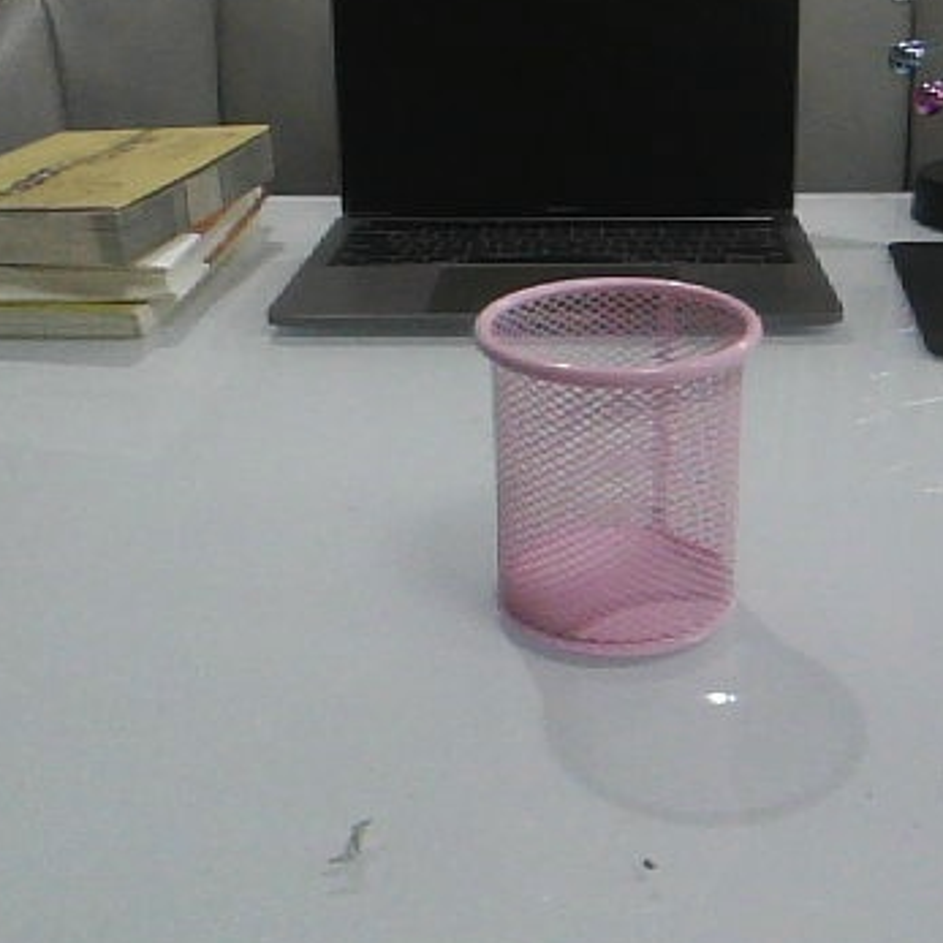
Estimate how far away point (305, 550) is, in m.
0.49
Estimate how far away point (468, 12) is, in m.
0.86
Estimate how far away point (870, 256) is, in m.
0.83
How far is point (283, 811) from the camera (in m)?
0.36
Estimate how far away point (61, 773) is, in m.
0.38
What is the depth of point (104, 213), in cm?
68.0
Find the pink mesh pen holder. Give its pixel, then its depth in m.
(620, 403), 0.385 m
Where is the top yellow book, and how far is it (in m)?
(85, 210), 0.682 m
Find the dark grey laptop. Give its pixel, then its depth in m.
(536, 85), 0.869 m
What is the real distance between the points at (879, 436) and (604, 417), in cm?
23.3
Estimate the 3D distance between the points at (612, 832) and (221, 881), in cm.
10.0
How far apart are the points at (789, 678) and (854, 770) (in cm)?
4.6
